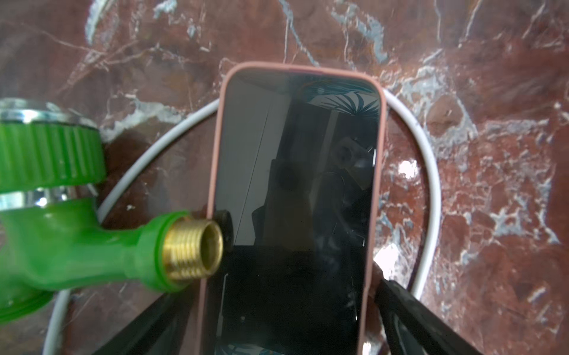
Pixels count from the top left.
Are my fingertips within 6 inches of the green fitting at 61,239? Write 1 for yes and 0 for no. 1
